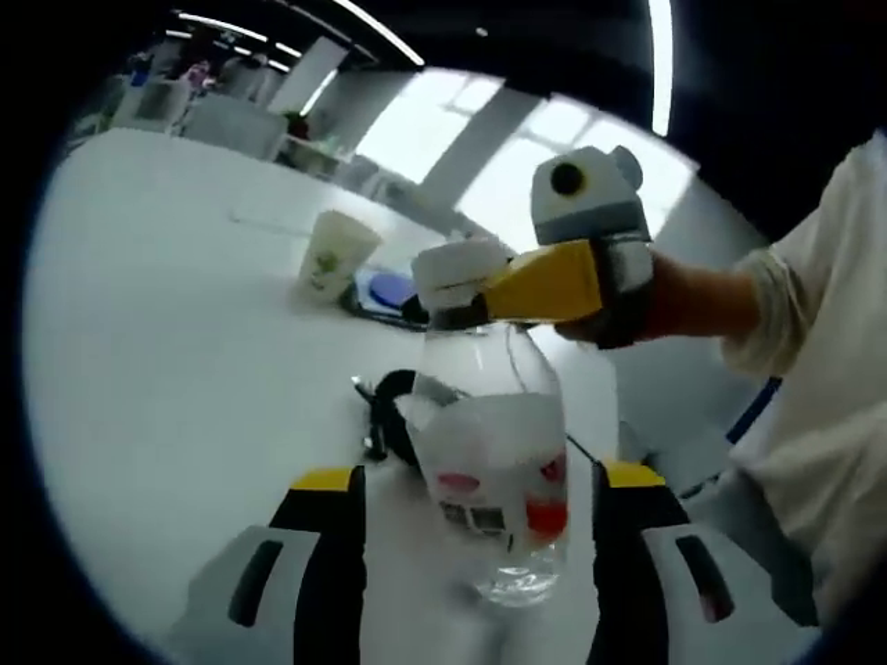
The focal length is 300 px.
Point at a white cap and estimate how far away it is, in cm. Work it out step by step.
Position in the image: (451, 270)
Endpoints: (414, 282), (506, 264)
Span in the image = √((506 - 414)² + (282 - 264)²) = 94 px
Actual span ≈ 2.9 cm
Depth = focal length × actual span / span in the image = 300 × 2.9 / 94 = 9.3 cm
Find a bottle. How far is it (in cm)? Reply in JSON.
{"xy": [485, 414], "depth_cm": 9.3}
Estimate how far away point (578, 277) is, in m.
0.090
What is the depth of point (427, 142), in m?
2.925
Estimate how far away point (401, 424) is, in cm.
19.2
